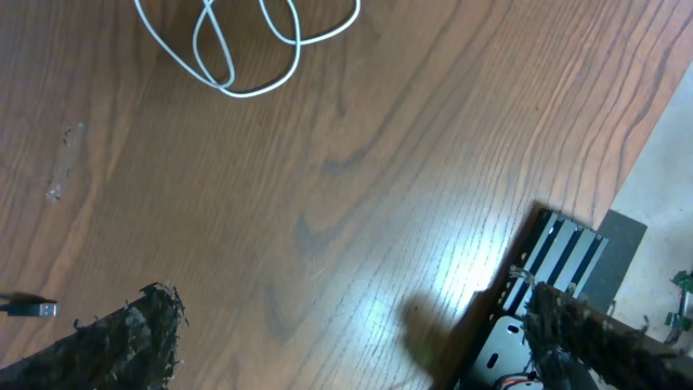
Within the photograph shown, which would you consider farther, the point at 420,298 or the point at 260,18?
the point at 420,298

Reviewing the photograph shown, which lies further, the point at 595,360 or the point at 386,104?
the point at 386,104

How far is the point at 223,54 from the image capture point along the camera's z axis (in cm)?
32.0

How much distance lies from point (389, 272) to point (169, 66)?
0.283m

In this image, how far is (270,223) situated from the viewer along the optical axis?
337mm

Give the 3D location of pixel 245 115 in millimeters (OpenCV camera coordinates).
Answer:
(-91, -73, 326)

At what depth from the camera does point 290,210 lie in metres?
0.336

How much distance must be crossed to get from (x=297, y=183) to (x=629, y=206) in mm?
408

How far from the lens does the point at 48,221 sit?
0.339m

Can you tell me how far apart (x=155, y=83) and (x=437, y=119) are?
264 millimetres

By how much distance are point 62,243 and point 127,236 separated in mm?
66

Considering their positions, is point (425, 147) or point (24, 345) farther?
point (24, 345)

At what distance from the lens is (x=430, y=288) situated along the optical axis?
0.343 metres

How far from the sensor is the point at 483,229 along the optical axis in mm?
336

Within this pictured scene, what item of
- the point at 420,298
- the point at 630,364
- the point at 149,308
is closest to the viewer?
the point at 630,364

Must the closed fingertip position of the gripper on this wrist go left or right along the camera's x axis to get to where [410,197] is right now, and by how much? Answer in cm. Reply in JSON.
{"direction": "right", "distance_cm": 6.4}

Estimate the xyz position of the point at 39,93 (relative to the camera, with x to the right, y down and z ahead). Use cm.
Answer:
(-28.5, -9.4, 32.6)

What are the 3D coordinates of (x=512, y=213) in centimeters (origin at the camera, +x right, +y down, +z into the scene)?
(16.2, 1.9, 33.4)

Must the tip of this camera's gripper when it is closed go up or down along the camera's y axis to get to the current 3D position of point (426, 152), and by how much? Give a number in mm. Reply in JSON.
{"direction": "up", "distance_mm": 73}

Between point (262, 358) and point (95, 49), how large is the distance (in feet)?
1.098

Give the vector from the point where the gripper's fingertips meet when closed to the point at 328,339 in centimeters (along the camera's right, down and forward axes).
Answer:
(-1.4, 11.1, 25.5)

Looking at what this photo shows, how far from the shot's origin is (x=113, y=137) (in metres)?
0.330

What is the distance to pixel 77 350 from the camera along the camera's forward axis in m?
0.064

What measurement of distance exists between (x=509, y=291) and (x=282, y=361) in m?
0.231

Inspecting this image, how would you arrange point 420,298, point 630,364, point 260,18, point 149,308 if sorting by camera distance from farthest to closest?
point 420,298
point 260,18
point 149,308
point 630,364

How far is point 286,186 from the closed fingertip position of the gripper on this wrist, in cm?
24.8

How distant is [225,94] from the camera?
0.324 metres
